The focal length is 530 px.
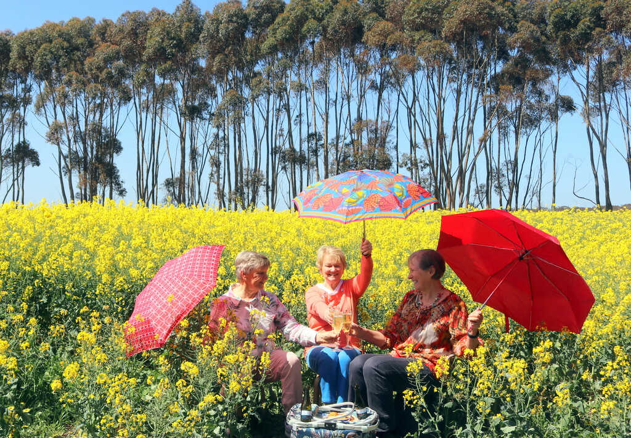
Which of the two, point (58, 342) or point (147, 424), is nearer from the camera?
point (147, 424)

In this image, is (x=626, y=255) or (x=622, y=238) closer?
(x=626, y=255)

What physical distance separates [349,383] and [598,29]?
3162 centimetres

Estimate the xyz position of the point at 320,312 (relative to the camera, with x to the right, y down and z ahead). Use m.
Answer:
(0.03, 0.69, 3.96)

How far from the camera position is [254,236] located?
778 centimetres

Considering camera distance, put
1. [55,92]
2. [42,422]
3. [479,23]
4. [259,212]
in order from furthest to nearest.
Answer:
[55,92] → [479,23] → [259,212] → [42,422]

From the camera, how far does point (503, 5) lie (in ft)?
98.1

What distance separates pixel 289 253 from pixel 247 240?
3.49 feet

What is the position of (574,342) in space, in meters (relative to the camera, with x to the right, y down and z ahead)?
(2.14, 1.02, 4.41)

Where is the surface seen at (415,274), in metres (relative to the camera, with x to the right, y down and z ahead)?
(0.70, 0.39, 3.75)

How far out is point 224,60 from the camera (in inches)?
1371

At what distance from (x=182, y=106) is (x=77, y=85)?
7.61 m

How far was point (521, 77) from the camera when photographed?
111ft

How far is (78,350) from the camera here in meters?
4.09

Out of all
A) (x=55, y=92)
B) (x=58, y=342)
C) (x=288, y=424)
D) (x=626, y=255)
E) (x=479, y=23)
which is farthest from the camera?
(x=55, y=92)

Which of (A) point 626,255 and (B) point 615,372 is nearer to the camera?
(B) point 615,372

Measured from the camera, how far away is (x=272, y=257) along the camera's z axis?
6406mm

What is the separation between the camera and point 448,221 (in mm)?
3994

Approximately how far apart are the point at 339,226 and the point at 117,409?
6900 millimetres

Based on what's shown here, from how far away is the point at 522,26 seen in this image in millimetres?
30391

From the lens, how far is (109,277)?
202 inches

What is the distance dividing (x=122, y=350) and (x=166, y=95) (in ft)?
124

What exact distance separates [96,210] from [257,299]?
24.7ft
